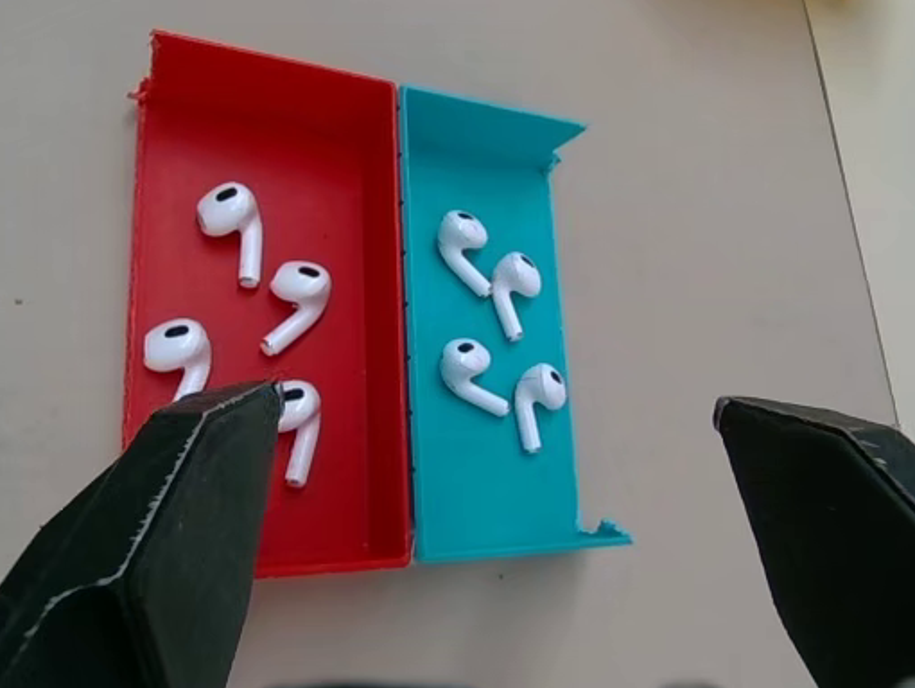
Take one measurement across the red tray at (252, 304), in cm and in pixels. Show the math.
Actual size ≈ 8.0 cm
Opposite edges: (130, 304), (400, 304)
Size in the image = 400 - 130 = 270 px
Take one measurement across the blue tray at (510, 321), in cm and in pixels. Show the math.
Actual size ≈ 15.4 cm
Opposite edges: (497, 106), (524, 553)
Size in the image = sqrt((524 - 497)^2 + (553 - 106)^2) = 448 px
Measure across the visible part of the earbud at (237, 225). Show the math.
Actual size ≈ 2.5 cm
Opposite edges: (212, 189), (261, 260)
Size in the image = sqrt((261 - 212)^2 + (260 - 189)^2) = 86 px
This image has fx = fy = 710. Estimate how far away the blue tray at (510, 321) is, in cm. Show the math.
Depth = focal length * actual size / size in the image = 710 * 15.4 / 448 = 24.4 cm
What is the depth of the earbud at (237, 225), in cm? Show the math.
Depth = focal length * actual size / size in the image = 710 * 2.5 / 86 = 20.6 cm
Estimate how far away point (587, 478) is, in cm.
26.2
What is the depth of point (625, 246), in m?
0.30
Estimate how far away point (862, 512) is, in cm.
7.1
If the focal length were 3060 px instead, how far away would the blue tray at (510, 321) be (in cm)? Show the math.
Depth = focal length * actual size / size in the image = 3060 * 15.4 / 448 = 105.2 cm
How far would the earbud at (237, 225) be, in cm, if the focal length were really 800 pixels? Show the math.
Depth = focal length * actual size / size in the image = 800 * 2.5 / 86 = 23.3 cm
